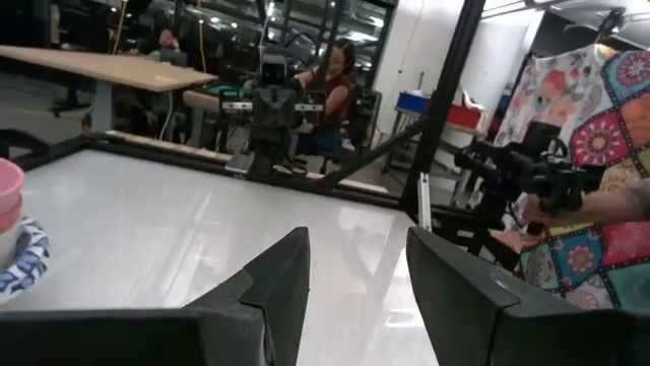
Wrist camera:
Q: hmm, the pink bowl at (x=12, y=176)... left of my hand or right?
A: My answer: left.
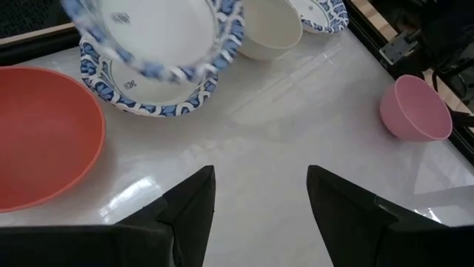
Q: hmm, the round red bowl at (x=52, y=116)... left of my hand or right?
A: My answer: left.
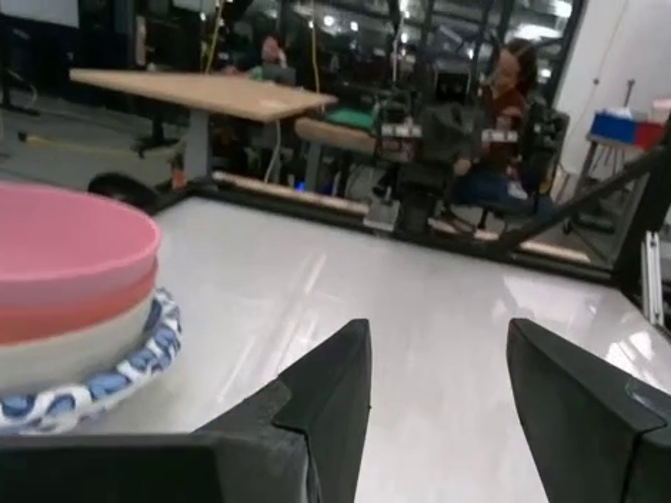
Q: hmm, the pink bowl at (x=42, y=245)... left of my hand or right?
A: My answer: left.
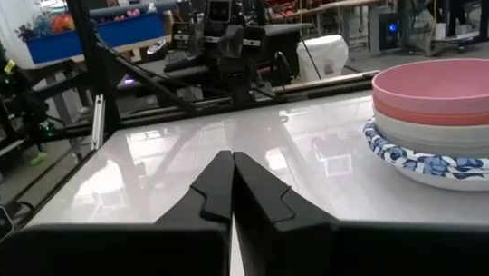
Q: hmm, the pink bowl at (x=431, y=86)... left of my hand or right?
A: My answer: right.
